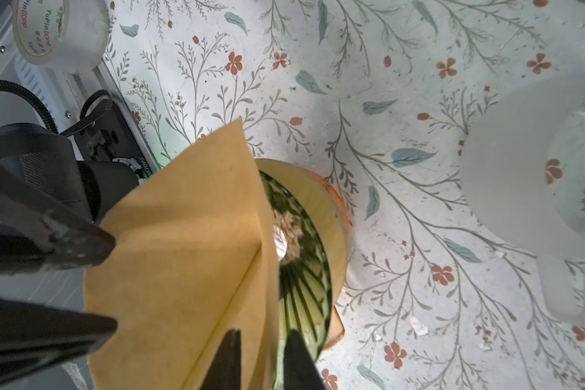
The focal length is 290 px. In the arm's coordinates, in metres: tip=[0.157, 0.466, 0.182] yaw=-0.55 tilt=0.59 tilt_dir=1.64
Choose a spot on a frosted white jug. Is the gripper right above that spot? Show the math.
Frosted white jug: pixel (576, 163)
Spot straight below the gripper: (260, 345)
Gap right in the picture: about 0.163 m
Gap up in the picture: about 0.062 m
Picture right, in the arm's axes = (cos(yaw), sin(yaw)) = (cos(-0.55), sin(-0.55)) = (0.853, -0.523)
Picture up, in the arm's axes = (-sin(yaw), cos(yaw)) = (0.523, 0.853)
Move = gap right * picture right + gap up * picture up = 0.163 * (0.853, -0.523) + 0.062 * (0.523, 0.853) = (0.171, -0.032) m
Goal = tip + move = (0.157, 0.466) + (0.171, -0.032) = (0.328, 0.434) m
Length of the move = sqrt(0.171^2 + (-0.032)^2) = 0.174 m
Lined up (within 0.02 m)? 0.174 >= 0.02, so no
